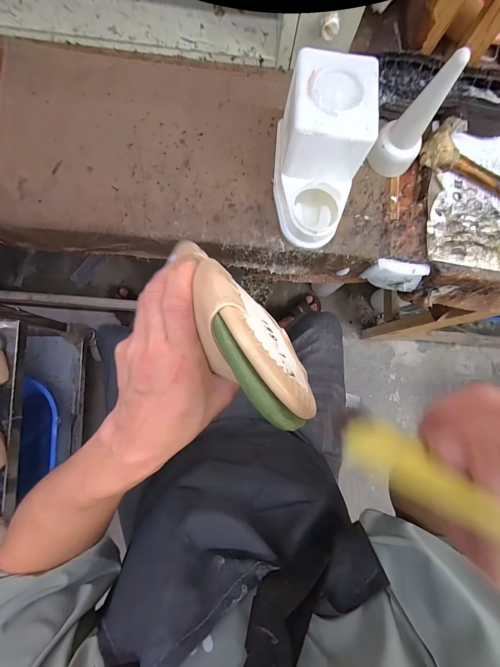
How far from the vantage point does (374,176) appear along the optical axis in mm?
449

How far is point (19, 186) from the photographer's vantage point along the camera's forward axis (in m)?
0.404

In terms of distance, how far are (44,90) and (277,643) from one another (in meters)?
0.677

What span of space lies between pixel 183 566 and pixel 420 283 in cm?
49.8

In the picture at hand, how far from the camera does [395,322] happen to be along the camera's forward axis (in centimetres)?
91.2

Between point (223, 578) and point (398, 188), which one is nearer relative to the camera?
point (223, 578)

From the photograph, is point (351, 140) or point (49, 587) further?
point (351, 140)

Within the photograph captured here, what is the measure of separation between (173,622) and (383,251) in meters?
0.472

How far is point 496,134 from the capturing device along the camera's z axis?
463 millimetres

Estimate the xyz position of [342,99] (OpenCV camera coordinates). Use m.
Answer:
(0.106, -0.269, 0.329)

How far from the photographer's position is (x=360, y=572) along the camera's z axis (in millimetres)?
219

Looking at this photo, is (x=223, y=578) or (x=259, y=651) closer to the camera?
(x=259, y=651)

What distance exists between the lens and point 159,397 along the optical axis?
0.623 feet

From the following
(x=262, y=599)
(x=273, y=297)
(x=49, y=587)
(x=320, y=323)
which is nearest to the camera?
(x=262, y=599)

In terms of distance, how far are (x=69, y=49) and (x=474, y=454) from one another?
2.216ft

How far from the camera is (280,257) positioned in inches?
17.93

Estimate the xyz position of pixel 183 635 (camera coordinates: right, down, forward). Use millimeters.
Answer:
(-42, 190, 180)

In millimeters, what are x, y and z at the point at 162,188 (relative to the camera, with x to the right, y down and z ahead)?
(-128, -214, 422)

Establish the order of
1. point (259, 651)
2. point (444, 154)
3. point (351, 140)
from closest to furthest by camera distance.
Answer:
point (259, 651)
point (351, 140)
point (444, 154)

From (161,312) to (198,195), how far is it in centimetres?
30.9

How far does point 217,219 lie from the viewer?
42.1 cm

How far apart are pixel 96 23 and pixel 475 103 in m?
0.581

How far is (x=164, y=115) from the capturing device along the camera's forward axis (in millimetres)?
437
